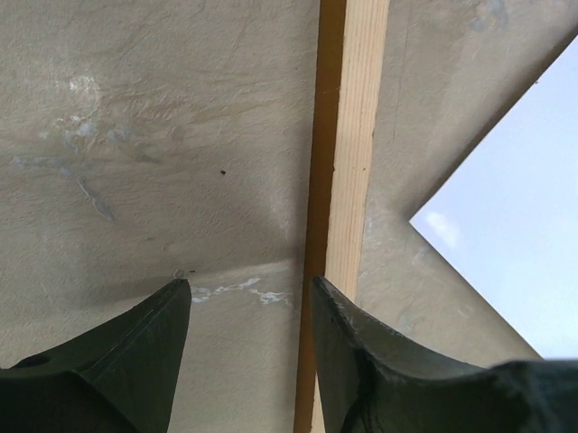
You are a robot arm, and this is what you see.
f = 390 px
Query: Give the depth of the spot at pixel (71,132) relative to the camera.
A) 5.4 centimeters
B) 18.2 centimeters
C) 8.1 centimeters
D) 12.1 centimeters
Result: D
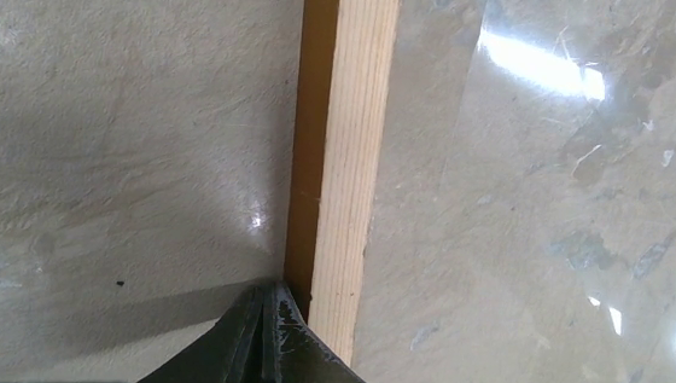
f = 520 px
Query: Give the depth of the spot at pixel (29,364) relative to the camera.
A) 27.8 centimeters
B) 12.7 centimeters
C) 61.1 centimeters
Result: B
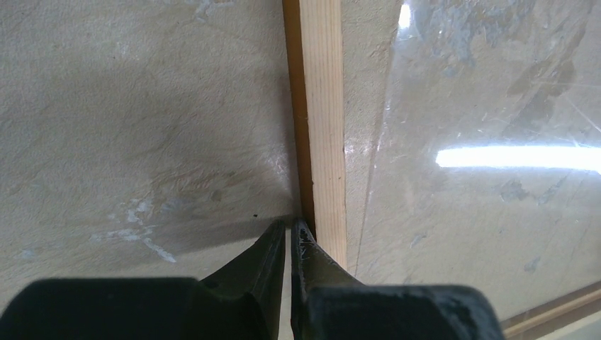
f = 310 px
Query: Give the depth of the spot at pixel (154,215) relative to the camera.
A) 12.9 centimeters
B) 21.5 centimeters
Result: A
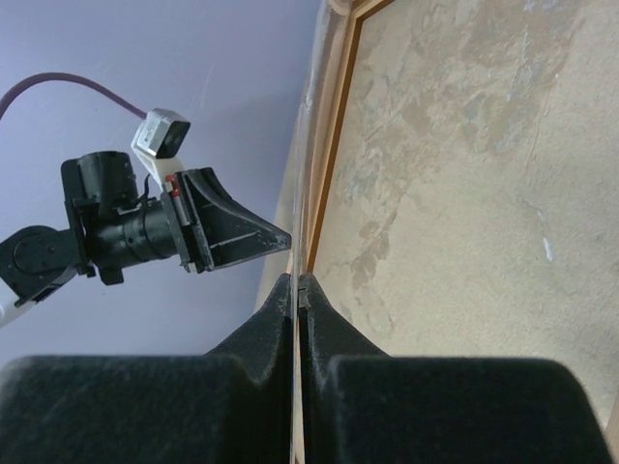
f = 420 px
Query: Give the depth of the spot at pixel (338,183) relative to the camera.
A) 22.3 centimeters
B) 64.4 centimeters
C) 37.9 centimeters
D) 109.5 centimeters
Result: C
